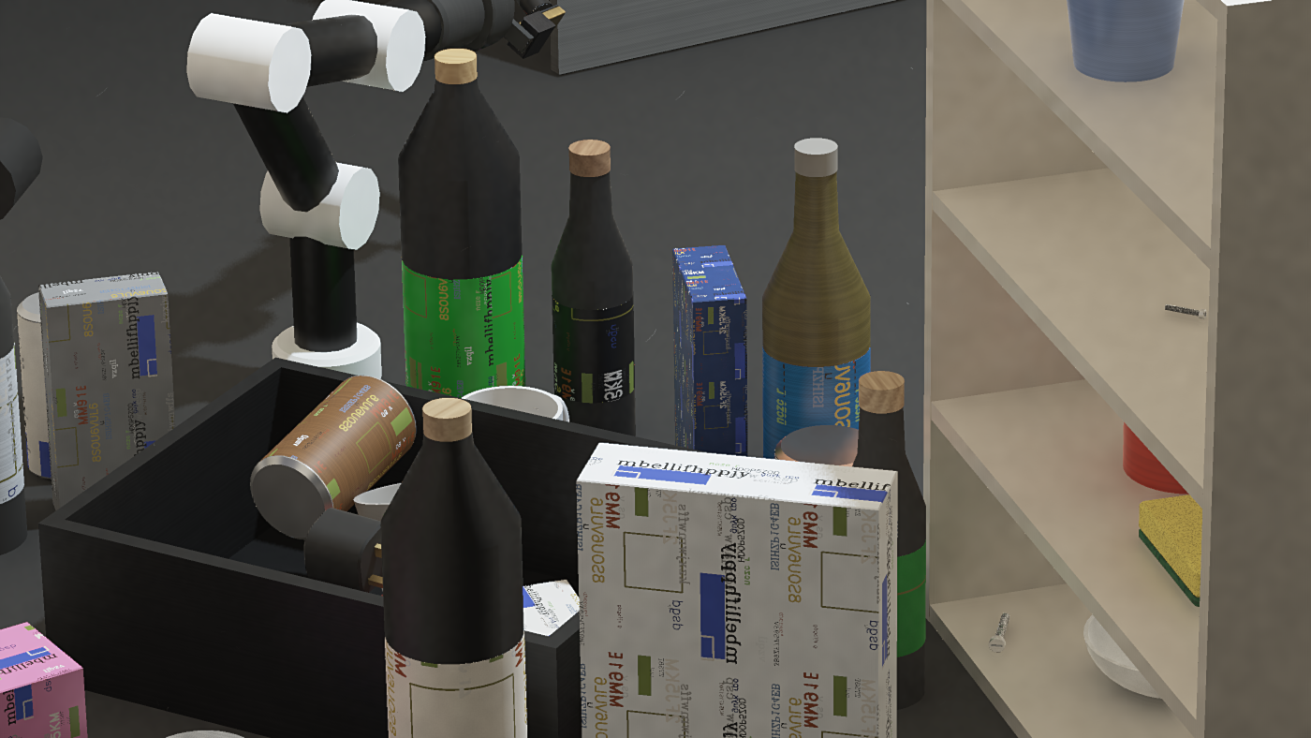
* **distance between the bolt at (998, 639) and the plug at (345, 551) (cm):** 45
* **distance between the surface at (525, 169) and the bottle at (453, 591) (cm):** 119
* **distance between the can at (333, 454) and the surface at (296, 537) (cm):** 6
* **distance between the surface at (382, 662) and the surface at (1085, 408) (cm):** 51
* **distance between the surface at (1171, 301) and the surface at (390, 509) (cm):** 52
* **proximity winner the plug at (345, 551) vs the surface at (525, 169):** plug at (345, 551)
